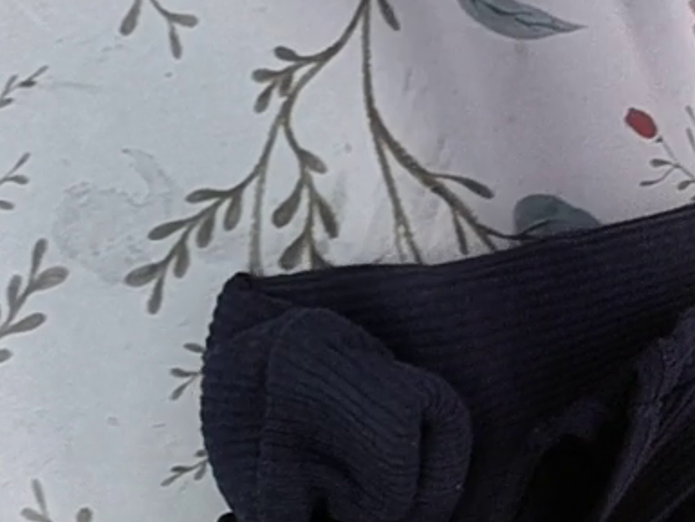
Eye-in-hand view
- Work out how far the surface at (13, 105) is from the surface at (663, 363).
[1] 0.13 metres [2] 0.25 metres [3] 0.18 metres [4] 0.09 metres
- [1]
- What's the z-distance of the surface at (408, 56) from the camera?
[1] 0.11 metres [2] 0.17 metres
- [1]
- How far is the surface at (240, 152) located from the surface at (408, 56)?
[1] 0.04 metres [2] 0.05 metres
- [1]
